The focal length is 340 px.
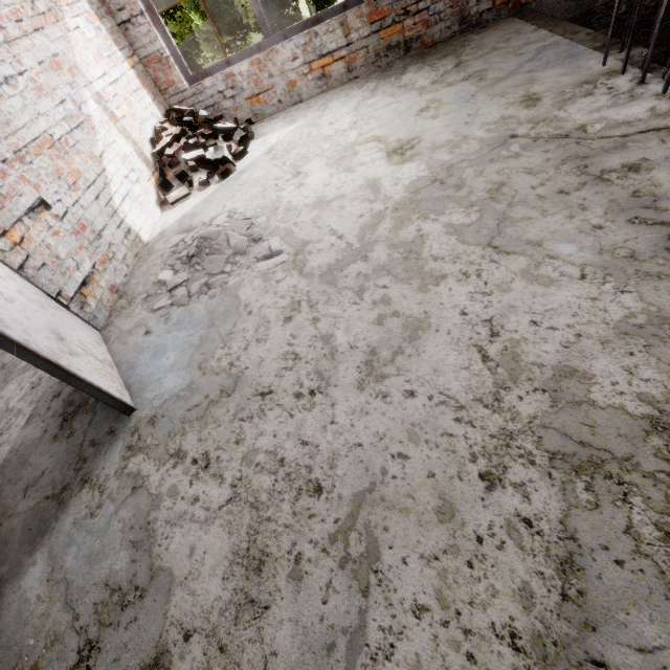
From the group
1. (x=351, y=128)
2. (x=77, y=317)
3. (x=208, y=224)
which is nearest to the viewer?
(x=77, y=317)

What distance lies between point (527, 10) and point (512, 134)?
304cm

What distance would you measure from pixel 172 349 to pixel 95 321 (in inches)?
40.6

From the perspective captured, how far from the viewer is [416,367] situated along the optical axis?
1.67m

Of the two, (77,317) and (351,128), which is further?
(351,128)

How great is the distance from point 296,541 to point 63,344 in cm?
181

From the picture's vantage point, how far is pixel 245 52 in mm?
4551

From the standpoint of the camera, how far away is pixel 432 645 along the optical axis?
1.06 m

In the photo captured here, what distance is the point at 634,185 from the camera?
6.26 feet

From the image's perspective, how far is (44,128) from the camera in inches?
113

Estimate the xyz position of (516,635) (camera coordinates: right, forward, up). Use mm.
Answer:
(547, 1009, -906)

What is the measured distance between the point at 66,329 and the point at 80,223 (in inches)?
49.1

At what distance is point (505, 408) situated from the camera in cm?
141

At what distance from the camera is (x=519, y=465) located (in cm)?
127

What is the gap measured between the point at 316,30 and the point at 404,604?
5.82 meters

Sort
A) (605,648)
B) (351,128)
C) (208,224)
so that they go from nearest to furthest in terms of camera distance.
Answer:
(605,648)
(208,224)
(351,128)

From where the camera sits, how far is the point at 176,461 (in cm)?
181

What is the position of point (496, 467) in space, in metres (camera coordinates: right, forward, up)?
(0.62, 1.29, -0.51)

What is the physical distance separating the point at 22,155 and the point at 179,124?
243 centimetres

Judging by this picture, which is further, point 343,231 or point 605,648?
point 343,231

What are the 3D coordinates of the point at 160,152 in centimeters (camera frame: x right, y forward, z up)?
(-219, 421, 230)

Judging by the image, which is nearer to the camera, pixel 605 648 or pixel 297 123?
pixel 605 648

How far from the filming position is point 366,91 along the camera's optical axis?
14.1 feet
